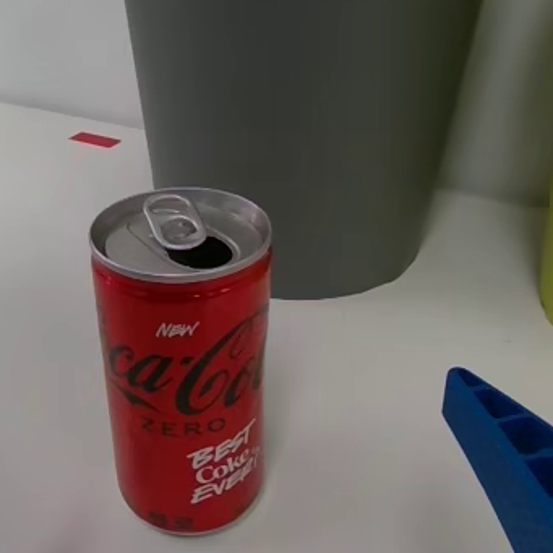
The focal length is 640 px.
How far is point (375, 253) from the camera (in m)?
0.323
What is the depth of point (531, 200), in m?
0.427
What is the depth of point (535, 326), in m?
0.305
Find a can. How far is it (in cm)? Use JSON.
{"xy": [180, 299], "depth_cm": 16.2}
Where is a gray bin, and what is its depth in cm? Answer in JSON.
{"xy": [305, 0], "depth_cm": 24.9}
